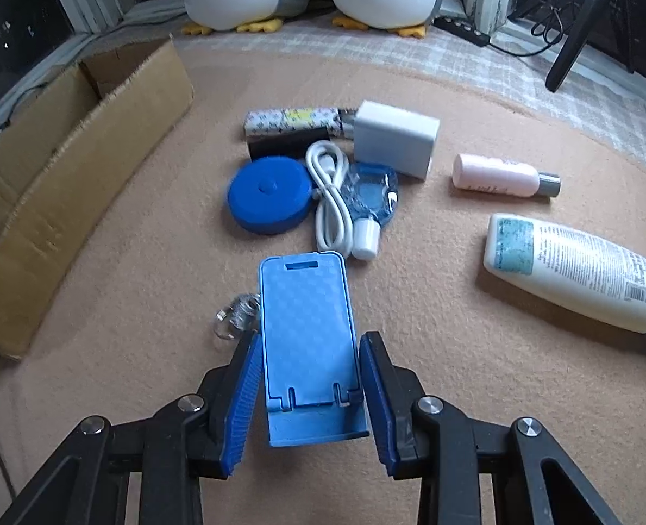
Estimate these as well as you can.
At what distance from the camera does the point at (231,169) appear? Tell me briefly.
The point at (231,169) sits 21.1cm from the camera.
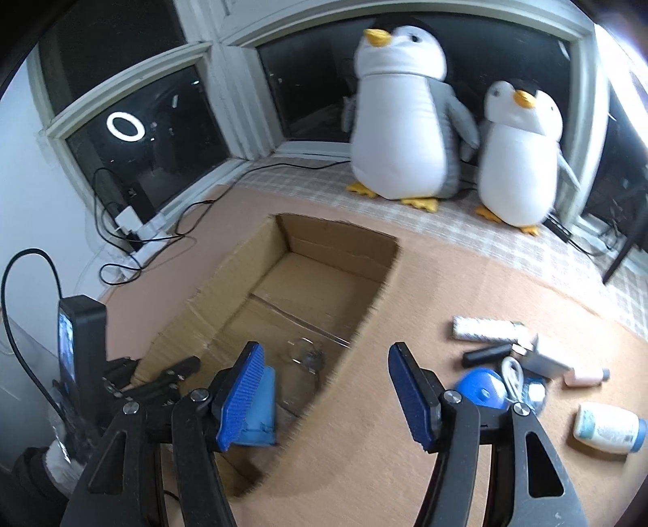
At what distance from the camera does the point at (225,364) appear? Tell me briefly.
The point at (225,364) sits 24.3cm from the camera.
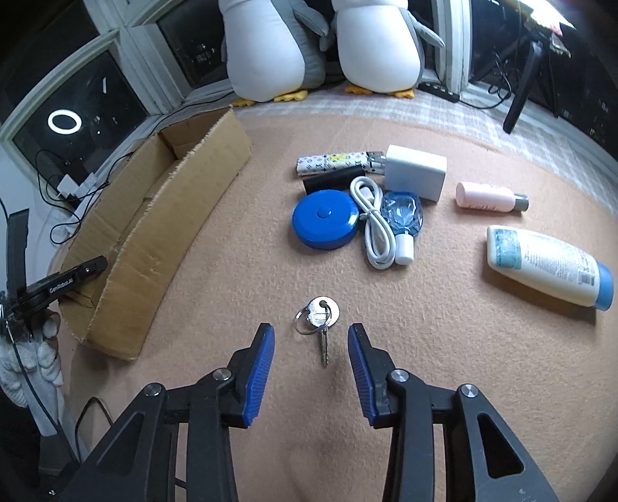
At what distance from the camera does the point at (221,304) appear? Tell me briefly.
The point at (221,304) sits 17.0cm from the camera.
